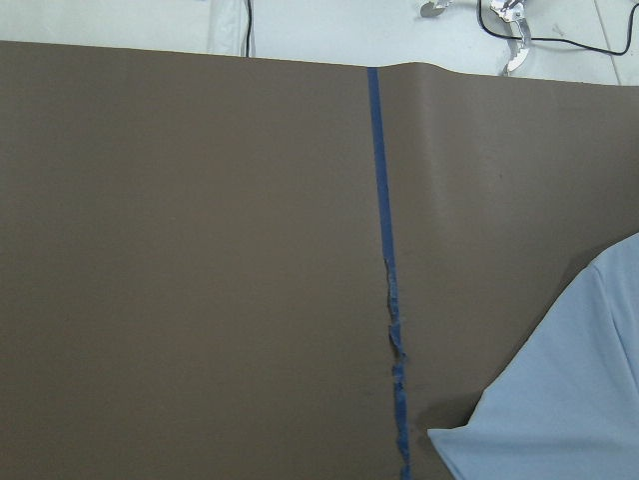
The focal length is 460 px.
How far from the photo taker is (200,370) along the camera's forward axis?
34.5cm

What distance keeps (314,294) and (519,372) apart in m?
0.18

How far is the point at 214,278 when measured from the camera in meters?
0.37

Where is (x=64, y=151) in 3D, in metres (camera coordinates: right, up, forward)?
(-0.209, 0.074, 0.378)

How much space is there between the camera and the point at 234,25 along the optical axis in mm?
576

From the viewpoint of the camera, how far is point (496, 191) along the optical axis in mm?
442

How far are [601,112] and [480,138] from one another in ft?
0.50

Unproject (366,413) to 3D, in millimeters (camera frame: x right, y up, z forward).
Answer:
(36, -131, 357)

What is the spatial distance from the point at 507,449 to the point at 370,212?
0.22 m

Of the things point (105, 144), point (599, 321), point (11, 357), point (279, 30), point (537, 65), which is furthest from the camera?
point (537, 65)

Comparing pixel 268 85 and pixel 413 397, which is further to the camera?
pixel 268 85

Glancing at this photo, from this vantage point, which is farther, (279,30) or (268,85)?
(279,30)

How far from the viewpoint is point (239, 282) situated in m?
0.37

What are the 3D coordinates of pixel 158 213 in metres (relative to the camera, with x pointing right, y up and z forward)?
(-0.131, 0.024, 0.376)

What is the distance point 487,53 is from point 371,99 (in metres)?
0.29

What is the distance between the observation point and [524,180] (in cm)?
45.2

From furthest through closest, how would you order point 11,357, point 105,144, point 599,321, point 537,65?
point 537,65 → point 599,321 → point 105,144 → point 11,357

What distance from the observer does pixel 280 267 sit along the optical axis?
38.1 centimetres

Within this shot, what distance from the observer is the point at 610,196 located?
464mm

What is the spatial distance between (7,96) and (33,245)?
0.14 metres

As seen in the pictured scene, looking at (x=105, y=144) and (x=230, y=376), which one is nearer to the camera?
(x=230, y=376)

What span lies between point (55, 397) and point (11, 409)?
28mm

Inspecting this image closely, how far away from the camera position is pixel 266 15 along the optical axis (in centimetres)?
59.0
